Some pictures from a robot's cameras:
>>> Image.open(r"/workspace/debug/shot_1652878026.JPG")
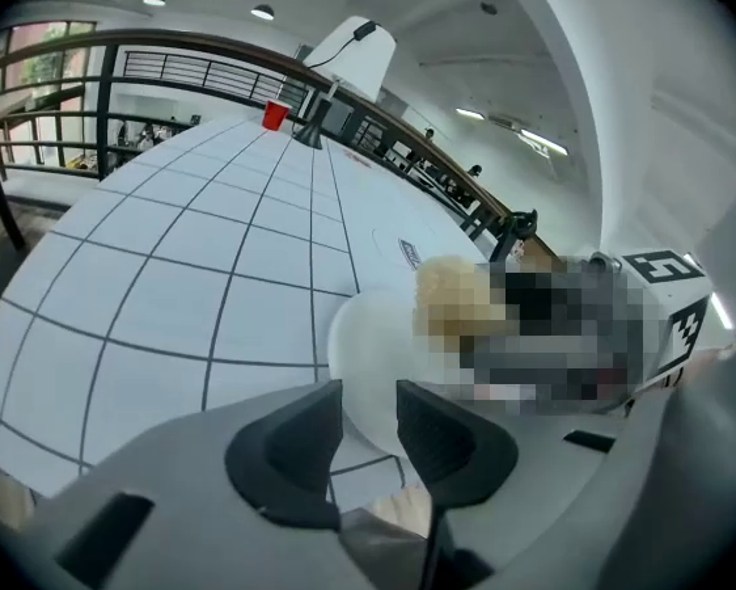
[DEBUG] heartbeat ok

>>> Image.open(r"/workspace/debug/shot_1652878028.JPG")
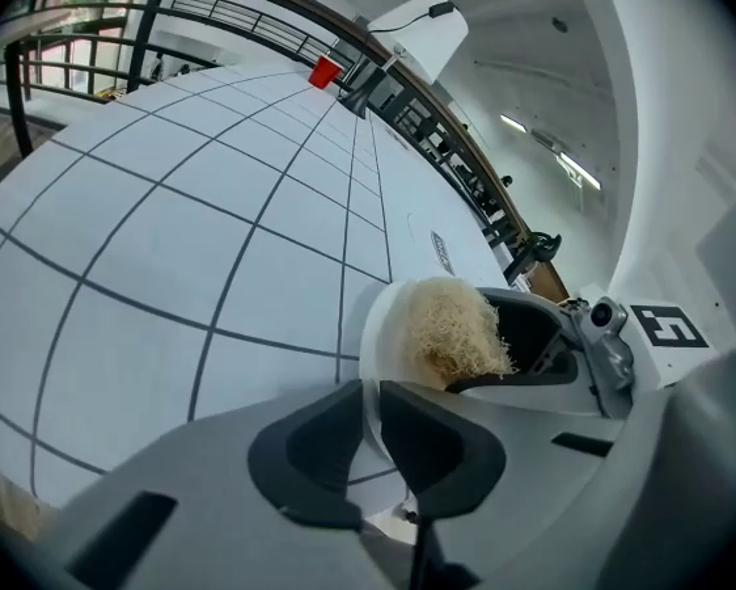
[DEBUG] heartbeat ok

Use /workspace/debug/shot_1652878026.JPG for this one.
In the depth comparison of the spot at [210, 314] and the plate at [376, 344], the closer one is the spot at [210, 314].
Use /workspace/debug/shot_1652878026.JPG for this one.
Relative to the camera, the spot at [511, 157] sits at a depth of 343.1 centimeters.
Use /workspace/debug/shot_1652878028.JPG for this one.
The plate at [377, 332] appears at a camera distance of 13.2 centimeters.
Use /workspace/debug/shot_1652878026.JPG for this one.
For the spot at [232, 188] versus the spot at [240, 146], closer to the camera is the spot at [232, 188].
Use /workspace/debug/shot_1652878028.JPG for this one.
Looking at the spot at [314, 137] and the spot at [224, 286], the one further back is the spot at [314, 137].
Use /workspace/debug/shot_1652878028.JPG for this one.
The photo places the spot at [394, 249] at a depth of 20.5 centimeters.
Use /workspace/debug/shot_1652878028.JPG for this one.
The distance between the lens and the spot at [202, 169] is 9.4 centimeters.
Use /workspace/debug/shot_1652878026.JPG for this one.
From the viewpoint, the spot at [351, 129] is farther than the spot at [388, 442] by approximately 61.7 centimeters.
